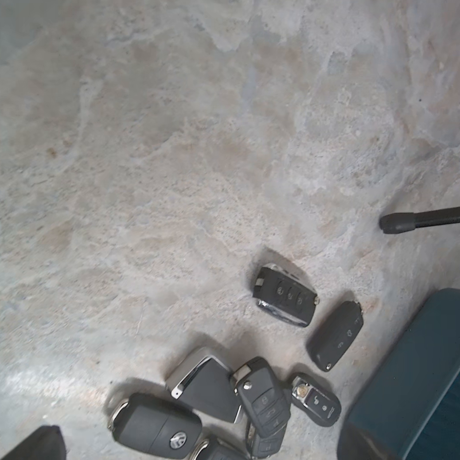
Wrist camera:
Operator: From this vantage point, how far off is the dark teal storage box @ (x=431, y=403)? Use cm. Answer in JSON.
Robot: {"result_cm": 27.5}
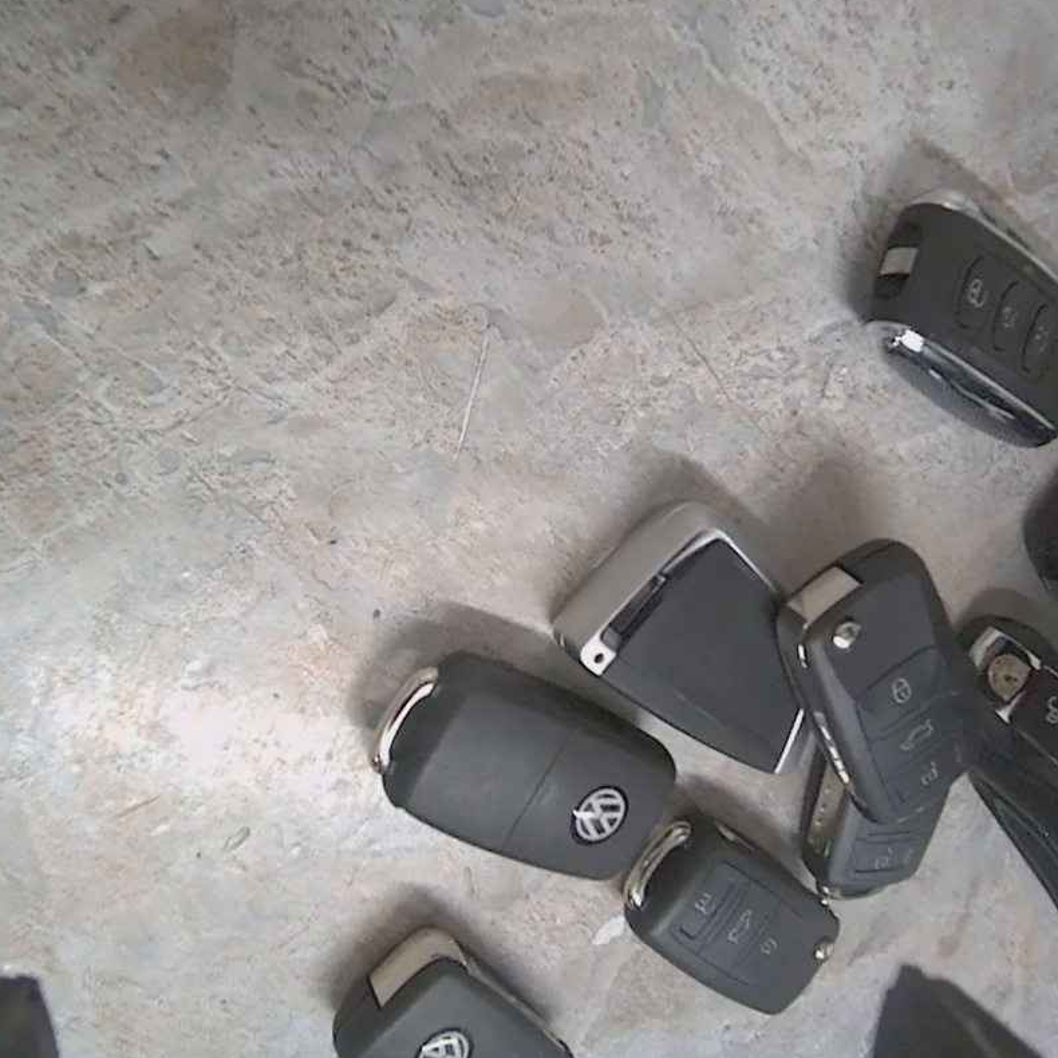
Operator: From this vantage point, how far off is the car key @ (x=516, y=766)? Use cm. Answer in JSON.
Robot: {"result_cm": 17.6}
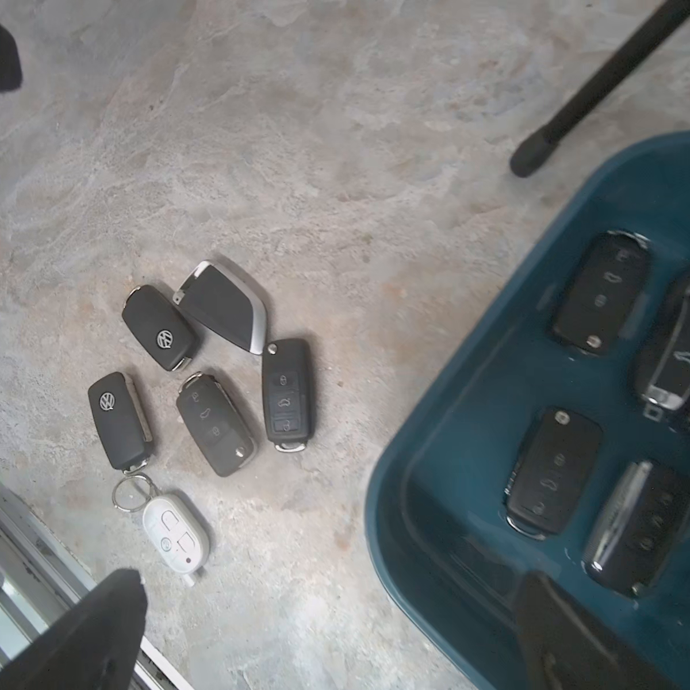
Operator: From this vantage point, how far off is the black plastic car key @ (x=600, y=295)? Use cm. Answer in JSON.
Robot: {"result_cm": 21.6}
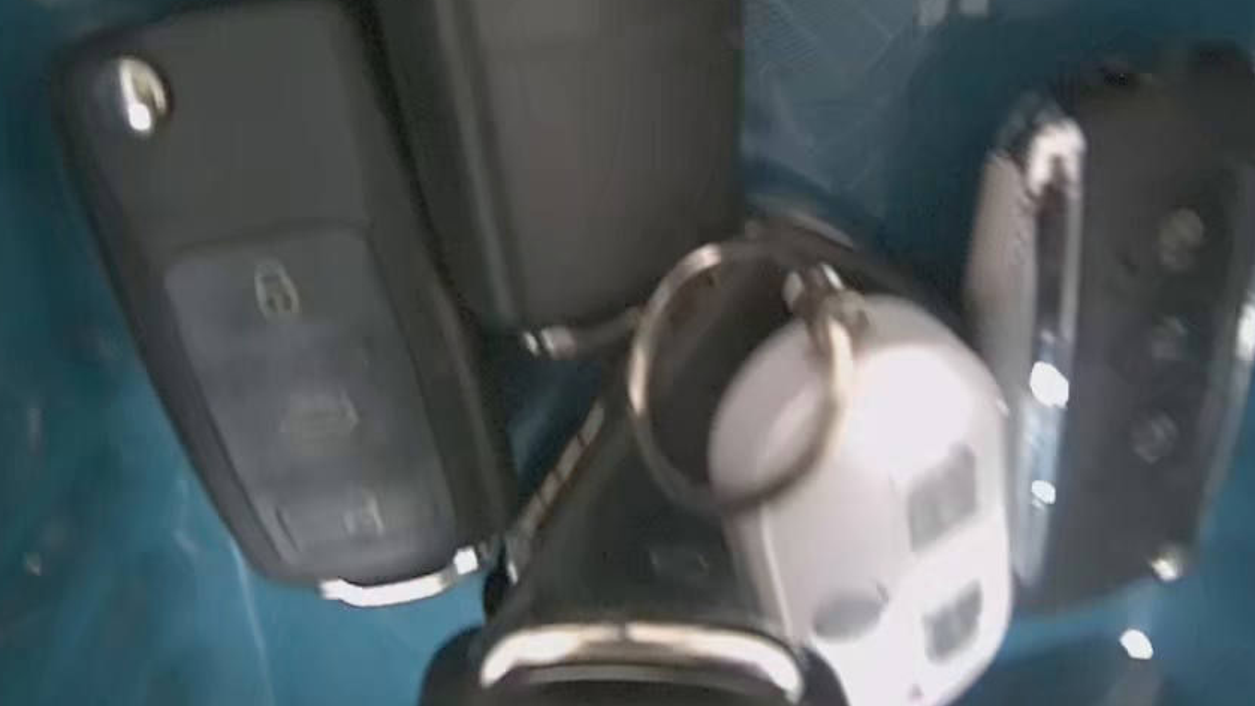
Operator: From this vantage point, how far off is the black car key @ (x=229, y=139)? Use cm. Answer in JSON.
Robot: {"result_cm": 9.3}
